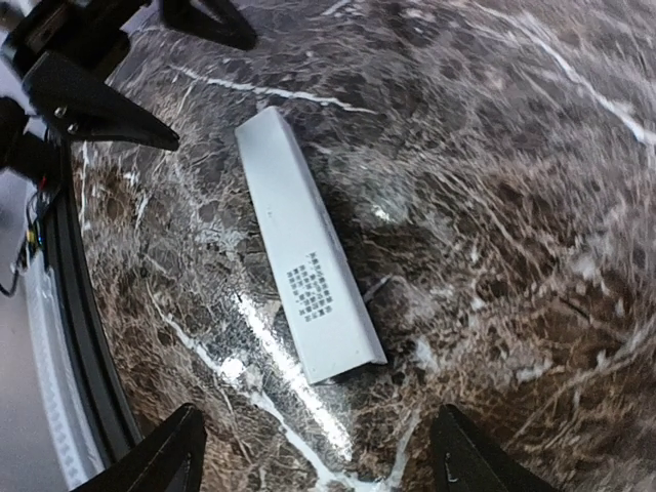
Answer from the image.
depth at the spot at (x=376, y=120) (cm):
19
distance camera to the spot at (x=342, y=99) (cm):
20
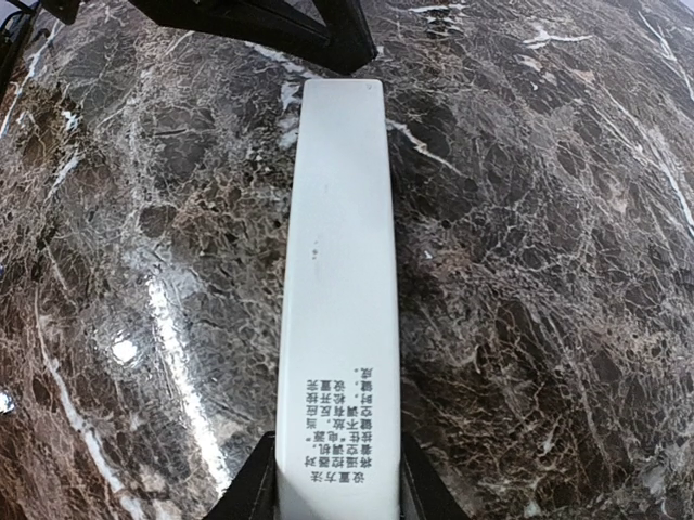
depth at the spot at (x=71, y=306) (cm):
12
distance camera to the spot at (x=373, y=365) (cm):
8
